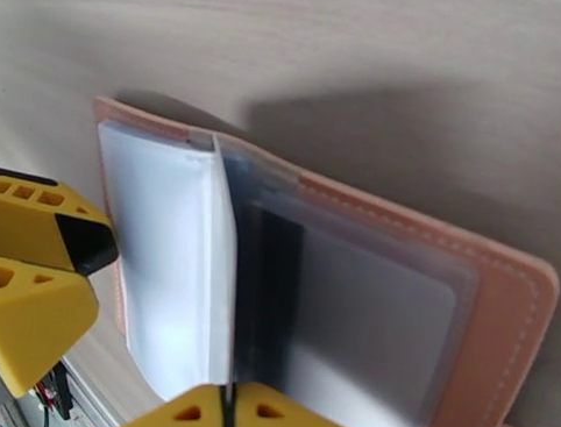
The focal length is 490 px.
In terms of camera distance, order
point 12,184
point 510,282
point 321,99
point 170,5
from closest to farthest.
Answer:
point 510,282, point 321,99, point 170,5, point 12,184

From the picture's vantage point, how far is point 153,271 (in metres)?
0.15

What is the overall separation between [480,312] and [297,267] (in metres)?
0.04

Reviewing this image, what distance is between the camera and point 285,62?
0.347 ft

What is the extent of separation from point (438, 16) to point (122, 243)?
129mm

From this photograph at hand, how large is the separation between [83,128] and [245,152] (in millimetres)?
107

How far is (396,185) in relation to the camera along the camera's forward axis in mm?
95

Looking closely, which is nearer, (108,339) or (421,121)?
(421,121)

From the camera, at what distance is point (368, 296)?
9.7 centimetres

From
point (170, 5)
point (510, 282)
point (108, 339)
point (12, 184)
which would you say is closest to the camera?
point (510, 282)

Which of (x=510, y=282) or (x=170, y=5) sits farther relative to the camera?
(x=170, y=5)

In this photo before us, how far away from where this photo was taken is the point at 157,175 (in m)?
0.13

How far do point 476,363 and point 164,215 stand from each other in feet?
0.29

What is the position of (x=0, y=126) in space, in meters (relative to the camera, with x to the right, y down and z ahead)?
(-0.190, -0.056, 0.290)

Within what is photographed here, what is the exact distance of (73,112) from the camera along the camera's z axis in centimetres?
19.2

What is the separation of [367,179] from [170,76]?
7.0 centimetres

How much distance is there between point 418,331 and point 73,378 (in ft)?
0.98

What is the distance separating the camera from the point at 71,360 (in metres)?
0.30

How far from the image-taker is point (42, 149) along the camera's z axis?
232 mm

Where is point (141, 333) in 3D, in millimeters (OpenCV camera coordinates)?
(-49, 43, 166)

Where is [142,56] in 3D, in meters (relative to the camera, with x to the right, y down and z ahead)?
(-0.043, -0.049, 0.145)

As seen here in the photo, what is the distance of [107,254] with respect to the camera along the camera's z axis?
0.544 feet
